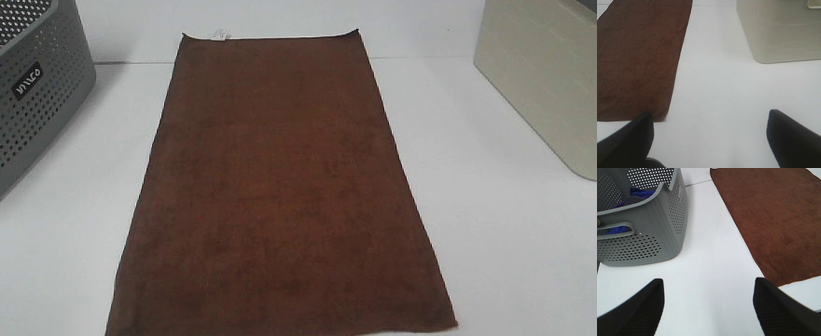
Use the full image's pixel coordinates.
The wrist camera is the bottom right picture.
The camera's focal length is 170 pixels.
Left of the end effector or right of it, where's the basket at x=649, y=238?
Answer: left
